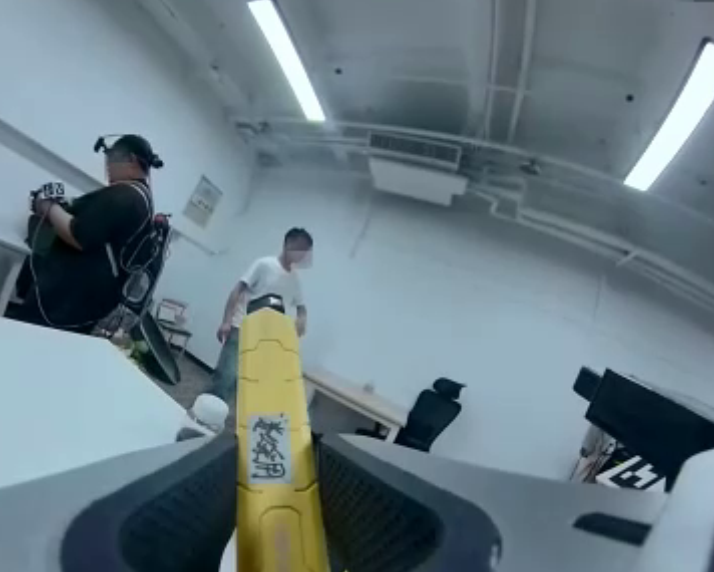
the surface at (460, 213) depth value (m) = 3.41
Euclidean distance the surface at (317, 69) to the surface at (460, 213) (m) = 2.12
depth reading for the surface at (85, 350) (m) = 0.56
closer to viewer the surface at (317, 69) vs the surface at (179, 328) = surface at (317, 69)
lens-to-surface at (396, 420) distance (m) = 1.99
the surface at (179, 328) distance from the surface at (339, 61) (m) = 3.29
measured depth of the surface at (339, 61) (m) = 2.48
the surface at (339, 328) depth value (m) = 3.25
